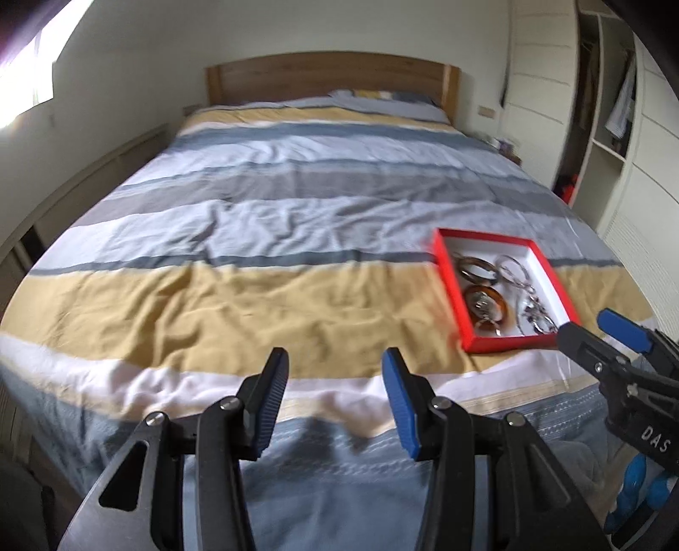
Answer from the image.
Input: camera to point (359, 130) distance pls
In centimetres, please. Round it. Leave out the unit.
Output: 101
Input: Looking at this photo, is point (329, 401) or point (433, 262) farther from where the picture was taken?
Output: point (433, 262)
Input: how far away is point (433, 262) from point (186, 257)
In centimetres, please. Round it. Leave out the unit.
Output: 38
